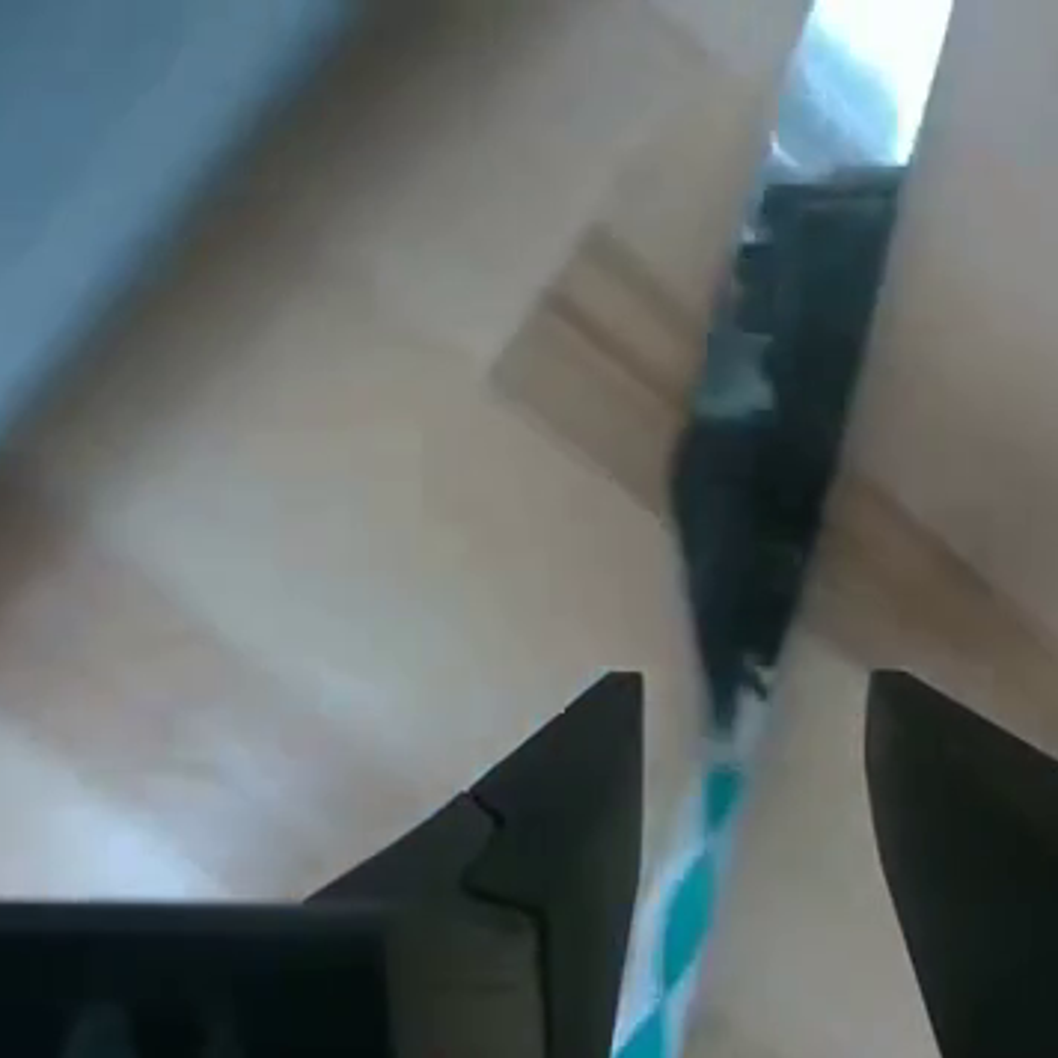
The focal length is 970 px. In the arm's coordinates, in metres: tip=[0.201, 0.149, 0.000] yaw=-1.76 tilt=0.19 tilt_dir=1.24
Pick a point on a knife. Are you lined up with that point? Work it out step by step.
Knife: at (747, 509)
Where the gripper would land: (767, 647)
Error right in the picture ≈ -0.003 m
Error up in the picture ≈ 0.018 m
Picture right, in the arm's axes = (cos(yaw), sin(yaw)) = (cos(-1.76), sin(-1.76)) = (-0.188, -0.982)
Picture up, in the arm's axes = (-sin(yaw), cos(yaw)) = (0.982, -0.188)
Move = error right × picture right + error up × picture up = -0.003 × (-0.188, -0.982) + 0.018 × (0.982, -0.188) = (0.018, 0.000) m
New position = tip + move = (0.201, 0.149) + (0.018, 0.000) = (0.219, 0.149) m
Length of the move = √(0.018² + 0.000²) = 0.018 m
Lined up (within 0.02 m)? 0.018 < 0.02, so yes
